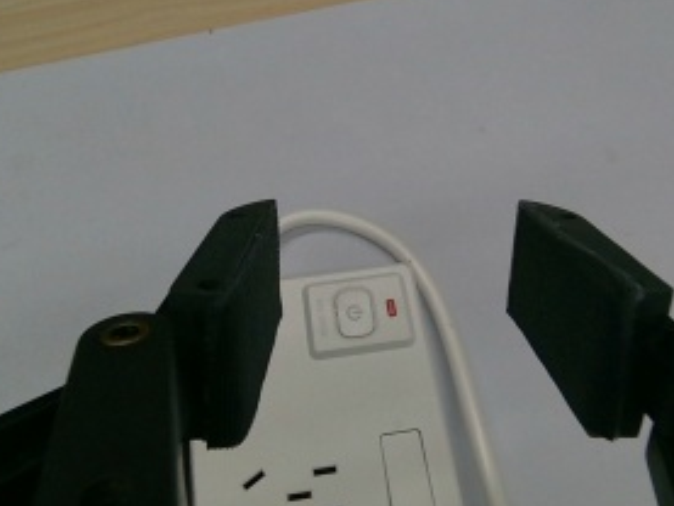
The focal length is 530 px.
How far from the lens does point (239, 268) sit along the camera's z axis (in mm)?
84

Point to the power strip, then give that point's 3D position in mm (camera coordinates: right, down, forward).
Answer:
(356, 434), at (7, 61, 179)

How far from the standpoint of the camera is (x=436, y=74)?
275 millimetres

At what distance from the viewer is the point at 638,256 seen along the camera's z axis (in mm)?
225

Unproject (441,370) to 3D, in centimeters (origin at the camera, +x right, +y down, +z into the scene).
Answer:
(4.1, 4.6, 20.7)

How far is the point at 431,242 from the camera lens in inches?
9.18

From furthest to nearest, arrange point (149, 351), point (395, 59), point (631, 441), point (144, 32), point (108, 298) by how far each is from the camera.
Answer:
point (144, 32) → point (395, 59) → point (108, 298) → point (631, 441) → point (149, 351)

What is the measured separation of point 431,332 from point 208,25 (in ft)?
0.772

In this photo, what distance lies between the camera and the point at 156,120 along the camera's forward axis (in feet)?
0.890

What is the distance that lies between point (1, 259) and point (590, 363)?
24.9cm

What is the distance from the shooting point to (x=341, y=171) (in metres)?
0.252

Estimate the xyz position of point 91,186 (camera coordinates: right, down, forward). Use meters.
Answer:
(-0.117, -0.032, 0.256)

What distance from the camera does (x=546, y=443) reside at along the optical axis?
19.6 centimetres

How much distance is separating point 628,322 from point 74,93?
291 millimetres

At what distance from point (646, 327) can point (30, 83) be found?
1.032 feet

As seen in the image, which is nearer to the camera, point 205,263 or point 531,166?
point 205,263

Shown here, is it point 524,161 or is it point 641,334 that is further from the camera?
point 524,161

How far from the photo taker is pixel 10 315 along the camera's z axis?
0.230m
